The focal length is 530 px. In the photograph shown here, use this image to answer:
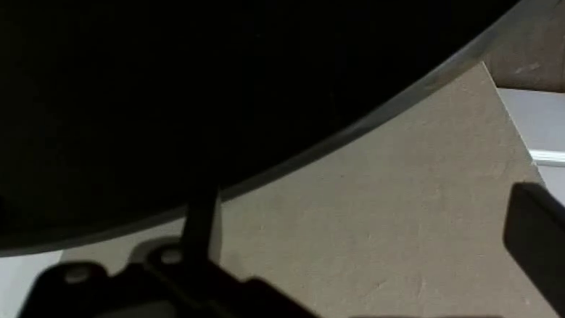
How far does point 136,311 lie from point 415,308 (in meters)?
0.400

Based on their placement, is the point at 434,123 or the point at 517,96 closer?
the point at 434,123

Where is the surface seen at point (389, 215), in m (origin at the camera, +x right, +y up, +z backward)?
(0.107, -0.057, -0.539)

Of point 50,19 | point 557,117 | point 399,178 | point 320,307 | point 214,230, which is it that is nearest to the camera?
point 214,230

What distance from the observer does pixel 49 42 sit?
1.087ft

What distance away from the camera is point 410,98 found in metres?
0.185

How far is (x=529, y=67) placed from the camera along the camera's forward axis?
119.0 centimetres

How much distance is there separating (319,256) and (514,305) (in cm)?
17.4

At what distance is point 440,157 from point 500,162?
6.2 centimetres

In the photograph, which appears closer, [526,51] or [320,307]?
[320,307]

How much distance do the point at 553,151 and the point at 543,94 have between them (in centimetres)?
18.9

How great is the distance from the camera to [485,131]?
23.95 inches

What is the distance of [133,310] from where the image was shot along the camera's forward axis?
0.110 m

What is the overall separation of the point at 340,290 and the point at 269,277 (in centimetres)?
6.7

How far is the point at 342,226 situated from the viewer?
1.751 ft

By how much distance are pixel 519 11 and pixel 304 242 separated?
1.198 feet

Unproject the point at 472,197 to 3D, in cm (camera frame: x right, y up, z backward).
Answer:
(19.4, -3.9, -54.9)

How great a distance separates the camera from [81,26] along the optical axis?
329mm

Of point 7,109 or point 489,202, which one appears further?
point 489,202

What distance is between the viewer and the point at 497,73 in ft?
3.932

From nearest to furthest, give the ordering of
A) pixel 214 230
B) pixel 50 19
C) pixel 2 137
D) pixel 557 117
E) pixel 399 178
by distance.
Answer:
pixel 214 230 < pixel 2 137 < pixel 50 19 < pixel 399 178 < pixel 557 117

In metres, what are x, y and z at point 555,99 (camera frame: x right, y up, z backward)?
(0.610, 0.132, -1.207)

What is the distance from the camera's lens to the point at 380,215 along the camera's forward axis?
54.1cm
